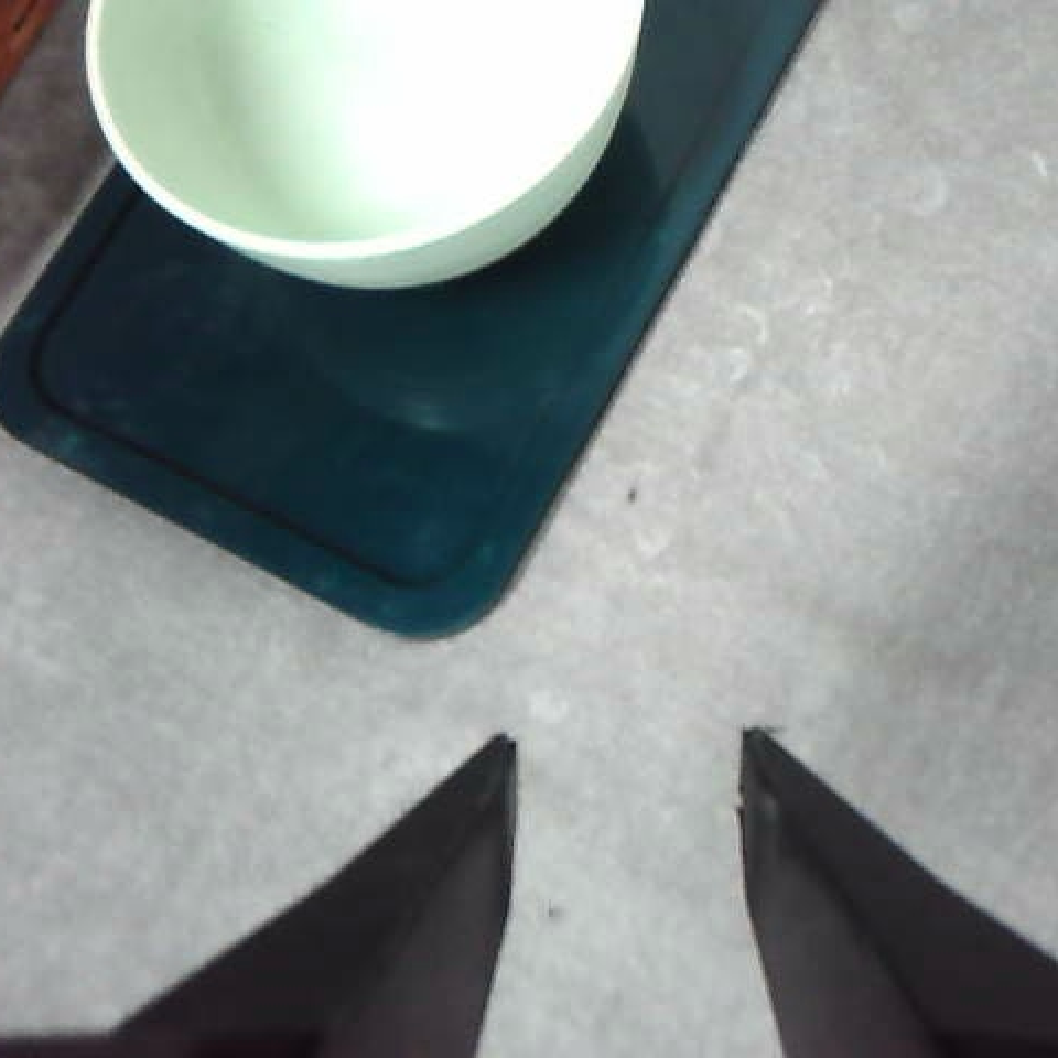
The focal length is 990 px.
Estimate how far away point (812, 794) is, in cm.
10.6
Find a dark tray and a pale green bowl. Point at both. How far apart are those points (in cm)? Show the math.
Dark tray: pixel (378, 446), depth: about 27.0 cm
Pale green bowl: pixel (353, 142), depth: about 28.6 cm
Offset across the image: about 8.9 cm
Depth offset = 28.6 - 27.0 = 1.6 cm
Total distance = sqrt(offset across the image^2 + depth offset^2) = sqrt(8.9^2 + 1.6^2) = 9.0 cm
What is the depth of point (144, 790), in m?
0.257
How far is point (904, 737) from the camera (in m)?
0.246
